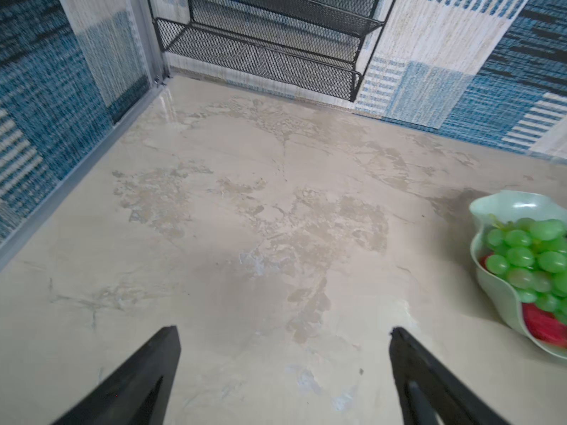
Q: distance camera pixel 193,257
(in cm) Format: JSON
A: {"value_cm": 28.0}
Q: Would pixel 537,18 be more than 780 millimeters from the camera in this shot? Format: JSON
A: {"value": false}
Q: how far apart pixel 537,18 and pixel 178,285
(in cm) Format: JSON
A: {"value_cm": 65.6}
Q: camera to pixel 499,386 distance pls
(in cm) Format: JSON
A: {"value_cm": 24.9}
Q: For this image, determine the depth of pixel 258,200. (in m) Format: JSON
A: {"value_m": 0.339}
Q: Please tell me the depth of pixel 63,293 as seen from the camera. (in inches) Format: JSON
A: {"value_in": 9.5}
